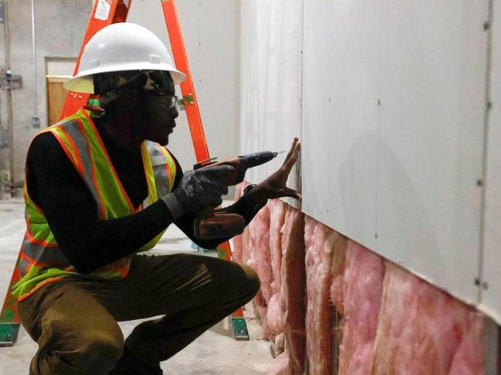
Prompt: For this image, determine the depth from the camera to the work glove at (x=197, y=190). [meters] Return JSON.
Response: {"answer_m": 2.27}

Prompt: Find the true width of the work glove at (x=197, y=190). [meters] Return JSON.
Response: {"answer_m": 0.11}

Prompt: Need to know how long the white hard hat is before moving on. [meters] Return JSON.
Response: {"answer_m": 0.29}

